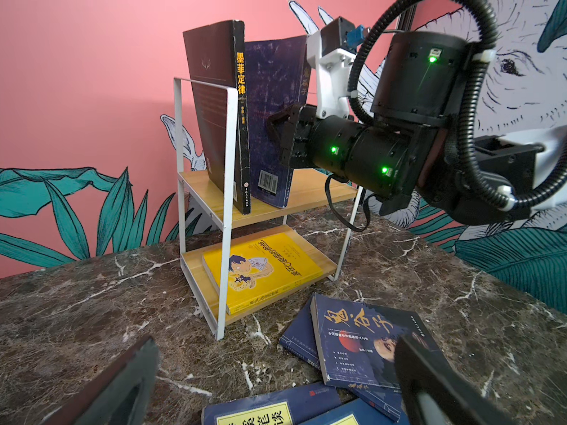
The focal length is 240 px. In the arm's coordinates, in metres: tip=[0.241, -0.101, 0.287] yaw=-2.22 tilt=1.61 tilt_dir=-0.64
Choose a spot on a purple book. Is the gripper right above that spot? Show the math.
Purple book: at (272, 85)
Spot straight below the gripper: below the image
Offset right in the image ≈ -0.006 m
Offset up in the image ≈ 0.303 m
Image right, in the arm's axes = (cos(yaw), sin(yaw)) = (cos(-2.22), sin(-2.22)) = (-0.605, -0.797)
Image up, in the arm's axes = (-sin(yaw), cos(yaw)) = (0.797, -0.605)
Move = offset right × image right + offset up × image up = -0.006 × (-0.605, -0.797) + 0.303 × (0.797, -0.605) = (0.245, -0.179) m
Goal = tip + move = (0.241, -0.101) + (0.245, -0.179) = (0.486, -0.280) m
Distance to move = √(0.245² + (-0.179)²) = 0.303 m
Lined up (within 0.02 m)? 0.303 ≥ 0.02, so no
